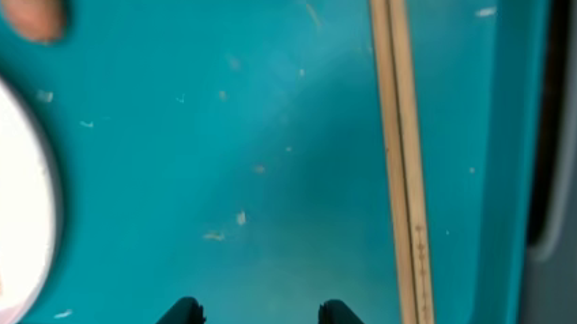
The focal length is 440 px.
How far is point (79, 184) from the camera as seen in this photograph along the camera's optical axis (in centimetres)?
23.7

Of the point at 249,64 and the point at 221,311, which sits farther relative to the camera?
the point at 221,311

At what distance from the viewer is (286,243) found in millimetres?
230

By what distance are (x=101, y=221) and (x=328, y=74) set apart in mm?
146

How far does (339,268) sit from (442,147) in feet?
0.259

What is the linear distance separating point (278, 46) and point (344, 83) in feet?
0.121

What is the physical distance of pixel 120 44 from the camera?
0.221m

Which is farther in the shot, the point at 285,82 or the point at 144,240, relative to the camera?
the point at 144,240

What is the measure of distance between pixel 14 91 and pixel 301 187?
16.5 centimetres

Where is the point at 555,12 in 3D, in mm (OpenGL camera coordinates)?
(115, 64, -196)

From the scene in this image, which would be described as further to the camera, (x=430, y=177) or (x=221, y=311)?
(x=221, y=311)

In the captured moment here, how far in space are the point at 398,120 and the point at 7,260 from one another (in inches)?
9.05

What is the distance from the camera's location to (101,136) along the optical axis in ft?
0.757

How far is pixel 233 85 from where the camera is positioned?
0.219 metres

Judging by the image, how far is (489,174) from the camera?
0.693ft

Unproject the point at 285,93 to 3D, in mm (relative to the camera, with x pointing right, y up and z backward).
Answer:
(-2, 34, -217)

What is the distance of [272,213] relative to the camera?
22.9 centimetres

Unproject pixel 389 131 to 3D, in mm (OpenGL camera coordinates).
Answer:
(48, 15, -214)

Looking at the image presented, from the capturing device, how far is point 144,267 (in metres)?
0.242

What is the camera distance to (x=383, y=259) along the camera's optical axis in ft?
0.743
